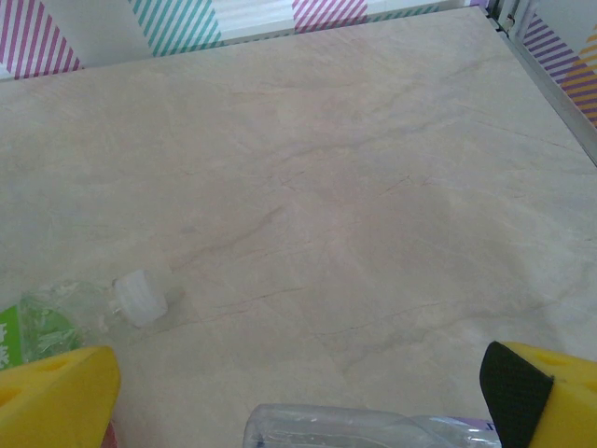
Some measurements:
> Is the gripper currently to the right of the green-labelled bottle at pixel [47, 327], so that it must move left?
Yes.
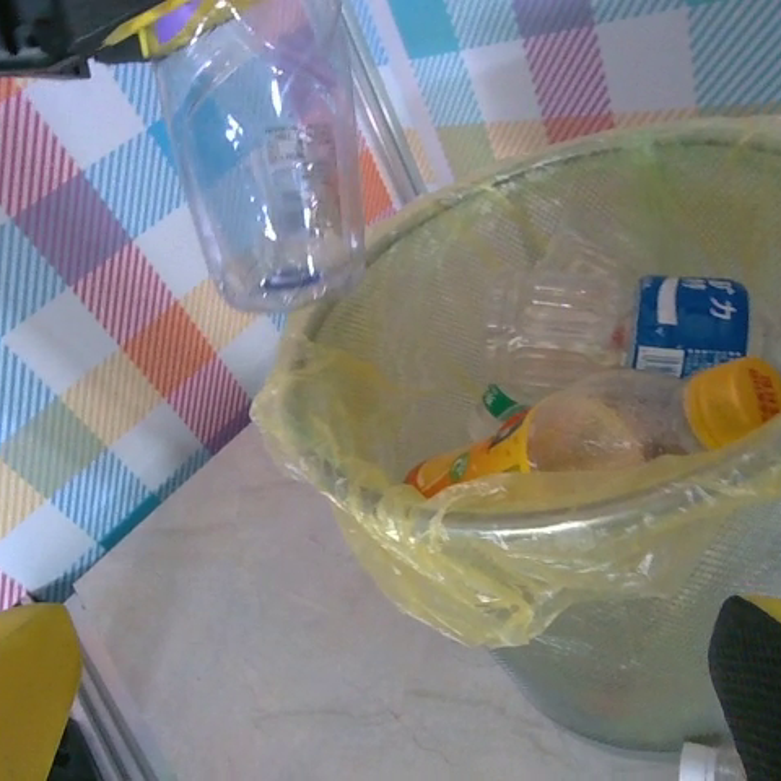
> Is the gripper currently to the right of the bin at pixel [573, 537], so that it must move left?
No.
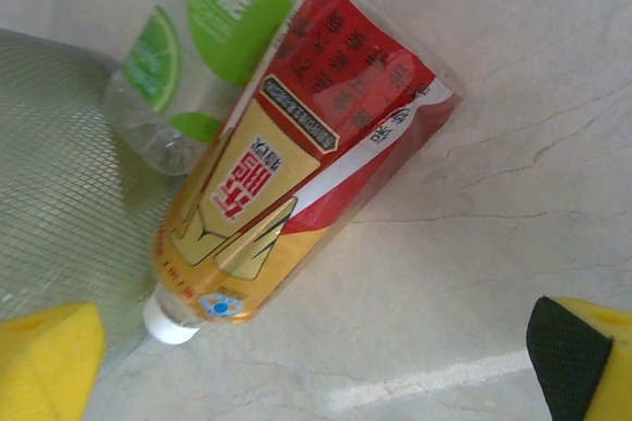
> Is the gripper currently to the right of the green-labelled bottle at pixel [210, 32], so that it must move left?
Yes.
